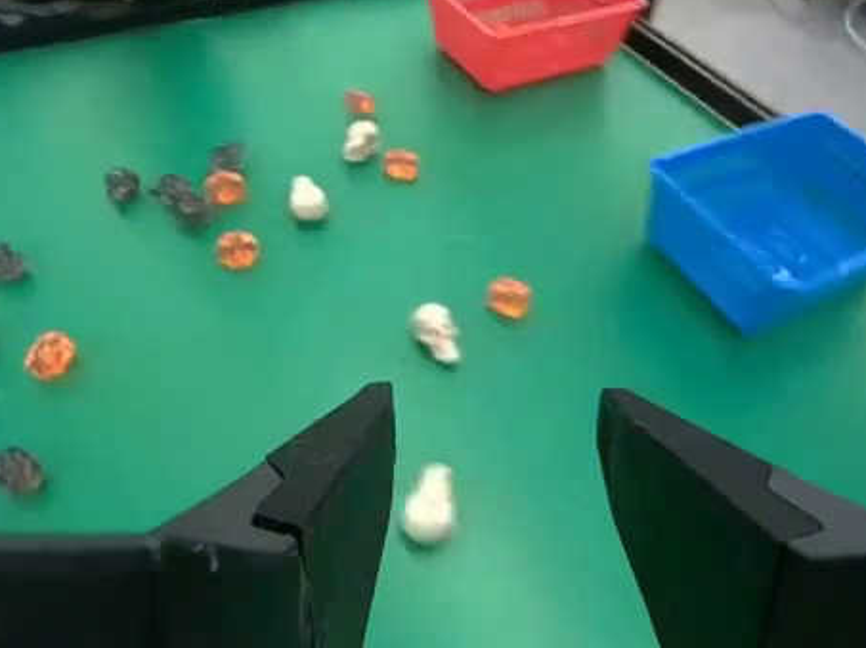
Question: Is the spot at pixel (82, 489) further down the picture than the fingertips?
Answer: yes

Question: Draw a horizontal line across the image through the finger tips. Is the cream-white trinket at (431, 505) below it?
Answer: yes

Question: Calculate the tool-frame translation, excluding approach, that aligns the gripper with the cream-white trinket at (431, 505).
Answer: 1.6 centimetres left and 11.1 centimetres down

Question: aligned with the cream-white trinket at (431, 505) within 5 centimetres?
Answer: no

